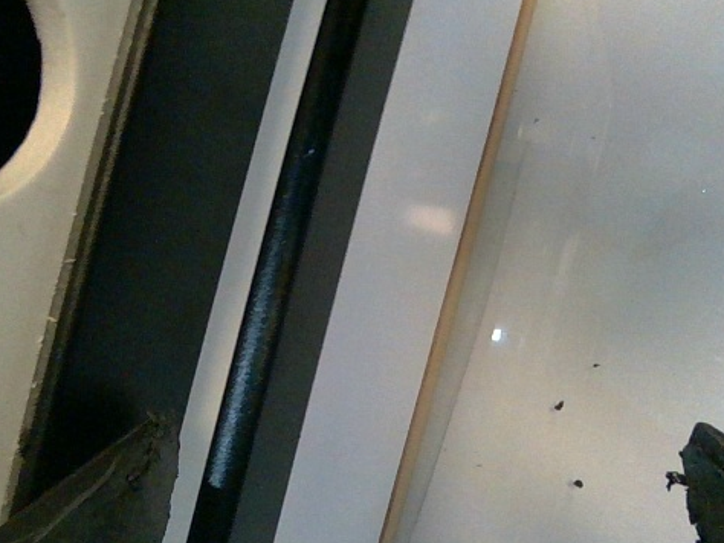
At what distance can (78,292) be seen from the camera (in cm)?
8.7

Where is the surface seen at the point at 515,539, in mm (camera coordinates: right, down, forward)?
(59, 103, 225)

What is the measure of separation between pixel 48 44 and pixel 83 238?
2.6 cm

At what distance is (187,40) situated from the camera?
93mm

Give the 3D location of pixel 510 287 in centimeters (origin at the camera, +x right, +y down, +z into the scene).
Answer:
(6.0, 0.7, 24.6)

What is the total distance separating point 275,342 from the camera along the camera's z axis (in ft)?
0.27

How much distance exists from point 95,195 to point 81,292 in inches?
0.54

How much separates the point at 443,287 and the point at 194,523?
17.3cm

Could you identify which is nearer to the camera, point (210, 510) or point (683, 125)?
point (210, 510)

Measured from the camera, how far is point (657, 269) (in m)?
0.22

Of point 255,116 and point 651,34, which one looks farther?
point 651,34

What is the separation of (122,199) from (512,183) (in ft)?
0.64

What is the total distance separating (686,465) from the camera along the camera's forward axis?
97 mm

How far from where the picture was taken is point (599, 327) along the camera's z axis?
0.743ft

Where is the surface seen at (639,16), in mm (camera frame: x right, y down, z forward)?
(109, -101, 244)

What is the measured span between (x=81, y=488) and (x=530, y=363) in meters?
0.19

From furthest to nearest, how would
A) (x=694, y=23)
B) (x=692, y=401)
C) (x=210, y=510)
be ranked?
1. (x=694, y=23)
2. (x=692, y=401)
3. (x=210, y=510)

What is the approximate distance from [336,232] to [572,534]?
181 mm

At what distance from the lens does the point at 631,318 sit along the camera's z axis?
222 millimetres

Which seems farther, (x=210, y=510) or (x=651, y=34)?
(x=651, y=34)

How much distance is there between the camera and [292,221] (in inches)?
3.24

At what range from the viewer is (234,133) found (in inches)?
4.11

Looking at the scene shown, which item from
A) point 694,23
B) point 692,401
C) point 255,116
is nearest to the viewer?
point 255,116
